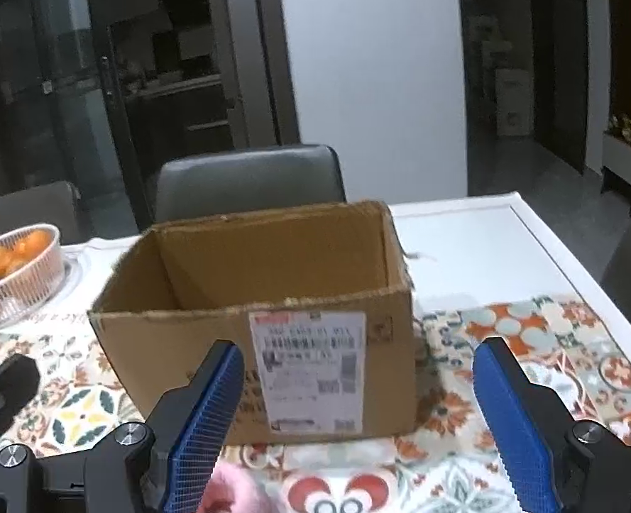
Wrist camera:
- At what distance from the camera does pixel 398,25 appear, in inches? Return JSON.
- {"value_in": 49.7}
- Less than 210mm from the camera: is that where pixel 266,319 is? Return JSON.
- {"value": false}
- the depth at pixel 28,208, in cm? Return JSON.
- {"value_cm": 82.8}
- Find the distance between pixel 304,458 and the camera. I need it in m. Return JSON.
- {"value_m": 0.331}
